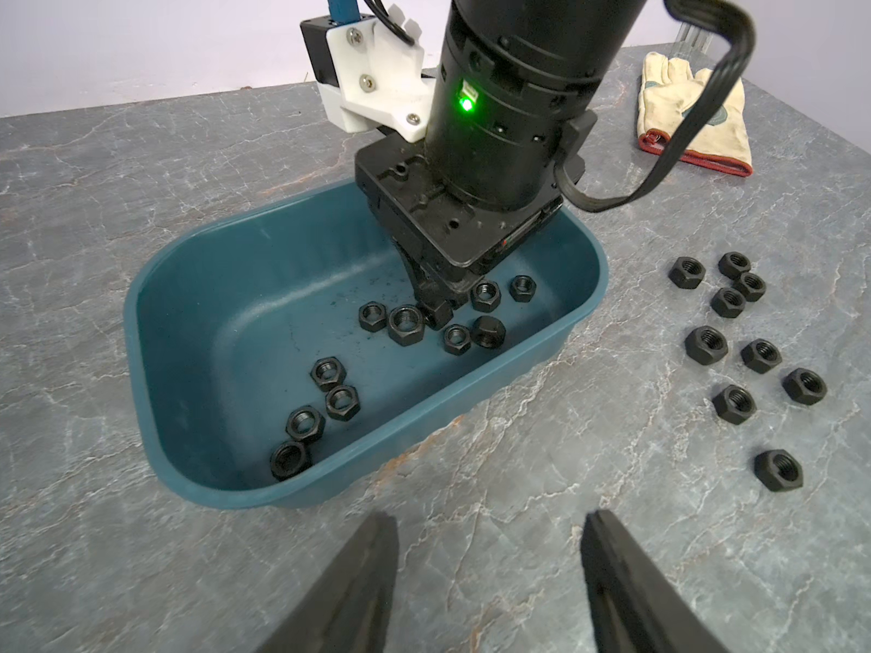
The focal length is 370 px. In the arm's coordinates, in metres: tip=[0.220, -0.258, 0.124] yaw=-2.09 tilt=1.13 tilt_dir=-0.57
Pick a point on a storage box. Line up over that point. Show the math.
Storage box: pixel (367, 455)
Going straight down, the gripper lands at: (462, 574)
Offset right in the image ≈ -0.046 m
Offset up in the image ≈ 0.038 m
Image right, in the arm's axes = (cos(yaw), sin(yaw)) = (cos(-2.09), sin(-2.09)) = (-0.496, -0.868)
Image up, in the arm's axes = (-sin(yaw), cos(yaw)) = (0.868, -0.496)
Move = offset right × image right + offset up × image up = -0.046 × (-0.496, -0.868) + 0.038 × (0.868, -0.496) = (0.056, 0.021) m
Target = tip + move = (0.220, -0.258) + (0.056, 0.021) = (0.276, -0.237) m
Length of the move = √(0.056² + 0.021²) = 0.060 m
Lined up to begin with (within 0.02 m)? 0.060 ≥ 0.02, so no
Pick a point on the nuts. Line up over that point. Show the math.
Nuts: pixel (761, 357)
Going straight down, the gripper lands at: (462, 574)
Offset right in the image ≈ 0.210 m
Offset up in the image ≈ 0.122 m
Image right, in the arm's axes = (cos(yaw), sin(yaw)) = (cos(-2.09), sin(-2.09)) = (-0.496, -0.868)
Image up, in the arm's axes = (-sin(yaw), cos(yaw)) = (0.868, -0.496)
Move = offset right × image right + offset up × image up = 0.210 × (-0.496, -0.868) + 0.122 × (0.868, -0.496) = (0.002, -0.243) m
Target = tip + move = (0.220, -0.258) + (0.002, -0.243) = (0.222, -0.501) m
Length of the move = √(0.002² + (-0.243)²) = 0.243 m
Lined up to begin with (within 0.02 m)? 0.243 ≥ 0.02, so no
